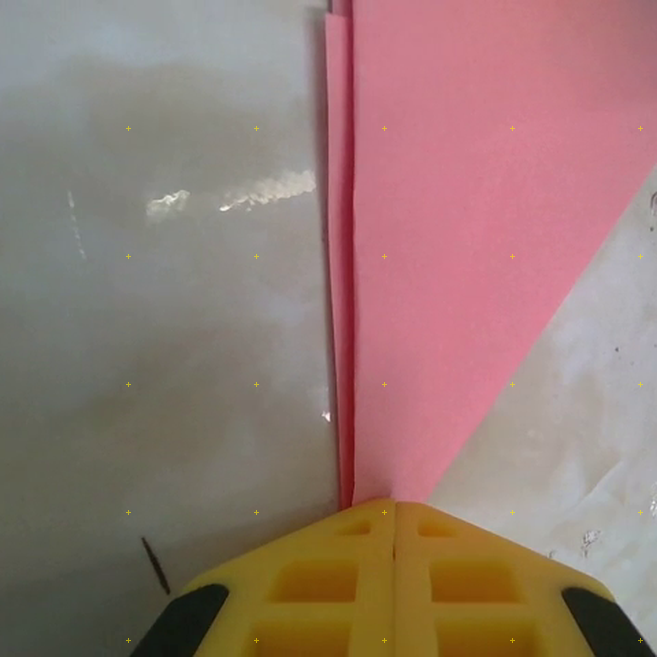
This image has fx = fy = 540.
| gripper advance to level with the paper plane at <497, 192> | 2.9 cm |
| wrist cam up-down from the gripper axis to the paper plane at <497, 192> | 5.2 cm up |
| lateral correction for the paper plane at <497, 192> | 1.8 cm right |
